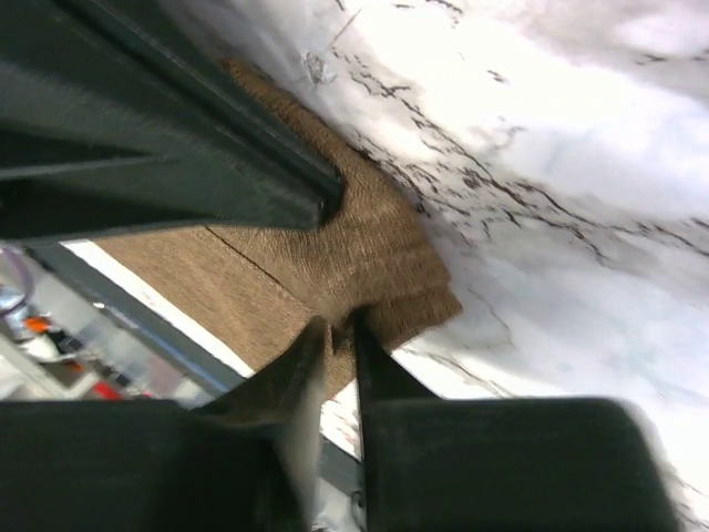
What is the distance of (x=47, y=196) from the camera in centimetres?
10.3

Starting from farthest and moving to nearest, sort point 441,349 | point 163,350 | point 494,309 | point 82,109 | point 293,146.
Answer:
point 163,350
point 441,349
point 494,309
point 293,146
point 82,109

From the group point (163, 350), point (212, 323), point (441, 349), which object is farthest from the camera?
point (163, 350)

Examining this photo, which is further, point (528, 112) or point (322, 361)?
point (322, 361)

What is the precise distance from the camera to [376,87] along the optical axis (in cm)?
8.9

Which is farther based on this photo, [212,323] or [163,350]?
[163,350]

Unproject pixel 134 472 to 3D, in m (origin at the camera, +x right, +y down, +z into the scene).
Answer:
(-0.016, 0.015, 0.031)

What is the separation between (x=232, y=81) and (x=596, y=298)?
0.091 meters

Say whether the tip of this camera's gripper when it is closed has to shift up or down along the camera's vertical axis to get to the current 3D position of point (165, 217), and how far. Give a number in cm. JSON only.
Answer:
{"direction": "up", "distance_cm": 3.2}

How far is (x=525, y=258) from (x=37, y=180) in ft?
0.378

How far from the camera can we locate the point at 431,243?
112mm

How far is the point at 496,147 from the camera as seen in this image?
8.4 cm

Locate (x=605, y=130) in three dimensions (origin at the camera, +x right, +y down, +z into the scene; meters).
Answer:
(0.041, -0.023, 0.071)

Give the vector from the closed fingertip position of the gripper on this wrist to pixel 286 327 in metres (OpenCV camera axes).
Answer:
(-0.023, 0.004, 0.028)

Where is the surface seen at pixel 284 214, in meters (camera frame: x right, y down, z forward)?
(-0.017, -0.012, 0.100)

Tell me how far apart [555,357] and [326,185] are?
7.6 cm

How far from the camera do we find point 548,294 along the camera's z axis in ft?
0.337

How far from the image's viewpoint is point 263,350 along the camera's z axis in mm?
202

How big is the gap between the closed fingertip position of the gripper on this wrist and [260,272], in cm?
3.6

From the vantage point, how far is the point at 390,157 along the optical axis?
0.100 meters

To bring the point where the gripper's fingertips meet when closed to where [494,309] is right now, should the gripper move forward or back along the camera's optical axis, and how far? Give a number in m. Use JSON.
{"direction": "back", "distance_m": 0.032}

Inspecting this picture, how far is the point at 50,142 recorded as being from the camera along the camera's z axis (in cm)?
8.4

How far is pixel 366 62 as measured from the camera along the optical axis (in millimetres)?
86

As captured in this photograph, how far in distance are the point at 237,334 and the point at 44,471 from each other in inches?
7.16

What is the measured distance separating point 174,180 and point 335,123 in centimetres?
3.8

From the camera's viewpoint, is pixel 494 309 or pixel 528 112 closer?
pixel 528 112
